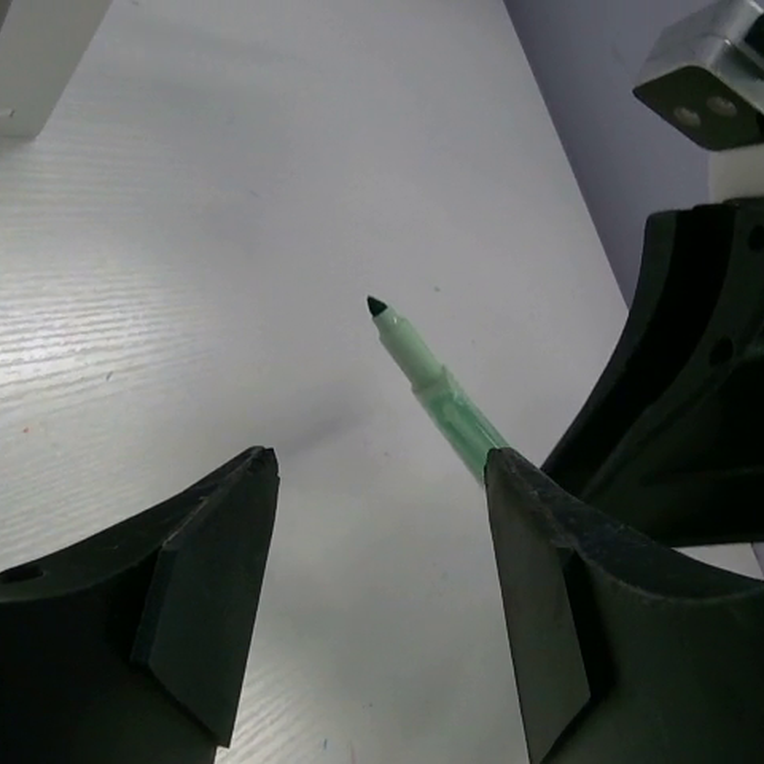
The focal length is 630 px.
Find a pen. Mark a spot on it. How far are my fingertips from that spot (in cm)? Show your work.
Where the fingertips would meet: pixel (379, 458), depth ≈ 14.9 cm
Pen: pixel (432, 382), depth ≈ 18.8 cm
Ahead = object depth - fingertip depth = 18.8 - 14.9 = 3.9 cm
Right of the fingertips ≈ 1.4 cm
Down from the fingertips ≈ -1.9 cm
Total distance = √(ahead² + right² + down²) = √(3.9² + 1.4² + (-1.9)²) = 4.6 cm
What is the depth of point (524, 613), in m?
0.11
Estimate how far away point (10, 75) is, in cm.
21.0
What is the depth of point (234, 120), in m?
0.33
